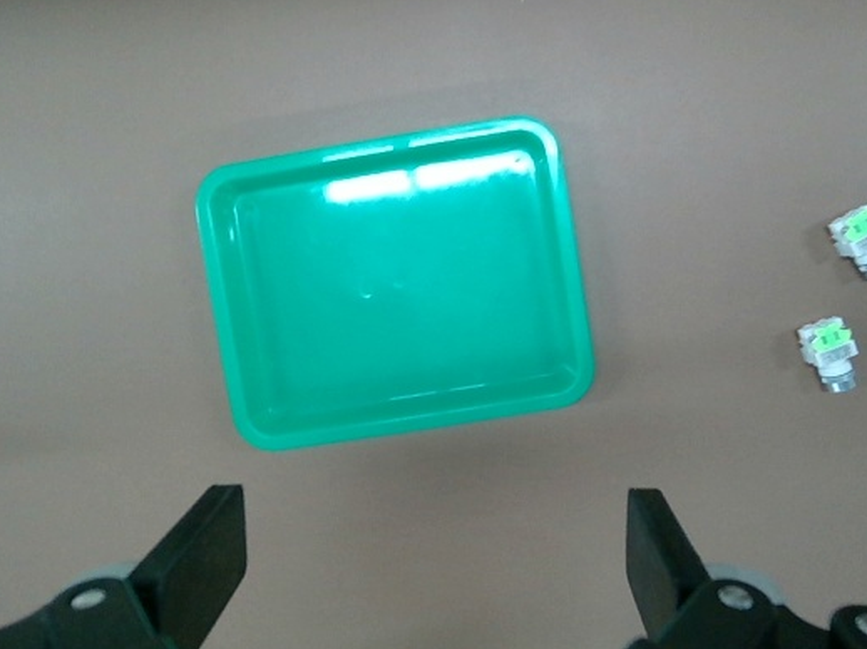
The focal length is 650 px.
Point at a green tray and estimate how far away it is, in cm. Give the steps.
Position in the image: (394, 278)
Edges: (215, 315), (576, 255)
Apparent size = sqrt((576 - 215)**2 + (315 - 255)**2) = 366 px
Physical size ~ 33.1 cm
Distance = focal length * physical size / apparent size = 650 * 33.1 / 366 = 58.8 cm
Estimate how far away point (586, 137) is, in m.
0.602
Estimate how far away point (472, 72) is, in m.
0.603
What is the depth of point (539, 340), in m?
0.609
